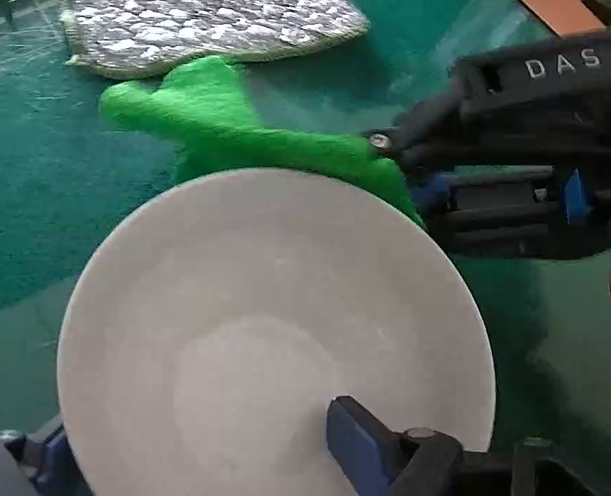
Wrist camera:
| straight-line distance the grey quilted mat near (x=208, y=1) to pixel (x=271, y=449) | 23 centimetres |
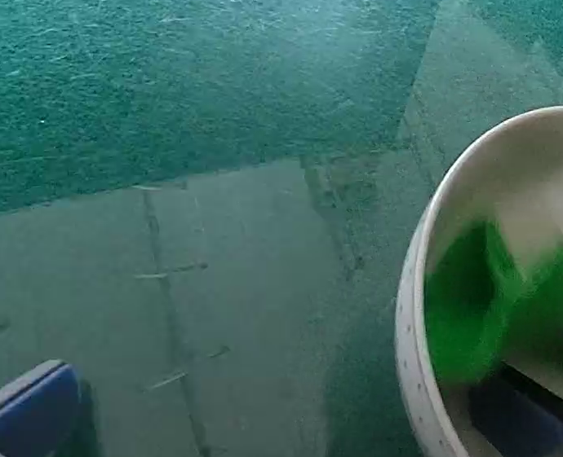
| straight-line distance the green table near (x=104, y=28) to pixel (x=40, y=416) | 15 centimetres |
